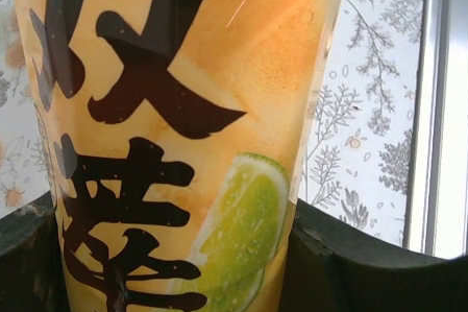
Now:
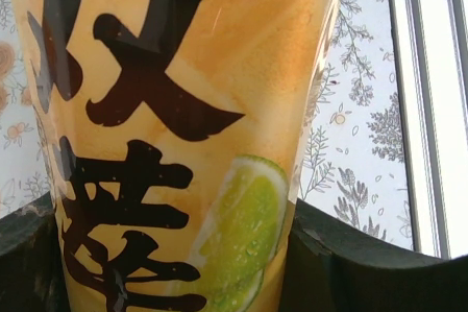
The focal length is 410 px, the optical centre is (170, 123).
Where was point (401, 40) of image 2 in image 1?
[424, 82]
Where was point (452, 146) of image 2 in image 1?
[452, 189]
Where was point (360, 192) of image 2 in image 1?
[361, 214]
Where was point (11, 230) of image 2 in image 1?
on the gripper
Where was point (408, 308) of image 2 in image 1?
on the gripper
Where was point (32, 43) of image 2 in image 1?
on the gripper
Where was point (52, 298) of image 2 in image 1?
on the gripper
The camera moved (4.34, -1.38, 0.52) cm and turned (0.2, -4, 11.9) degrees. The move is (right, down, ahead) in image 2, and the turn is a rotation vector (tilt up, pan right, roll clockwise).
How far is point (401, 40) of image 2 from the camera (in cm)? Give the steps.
Same point in image 1: (424, 82)
Lens distortion: small
Without the rotation = (424, 82) rotated by (-0.2, 4, -11.9) degrees = (450, 25)
Parallax in x = 450 - 401 = 49 px
Pixels from centre = 450 - 170 = 280 px
Depth = (focal length * move right - pixels from centre * move ahead) / parallax = (410 * 4.34 - 280 * 0.52) / 49 = (1779.4 - 145.6) / 49 = 1633.8 / 49 = 33.3 cm
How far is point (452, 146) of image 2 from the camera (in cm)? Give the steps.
Same point in image 1: (452, 189)
Lens distortion: too large to triangulate
Depth: about 30.2 cm
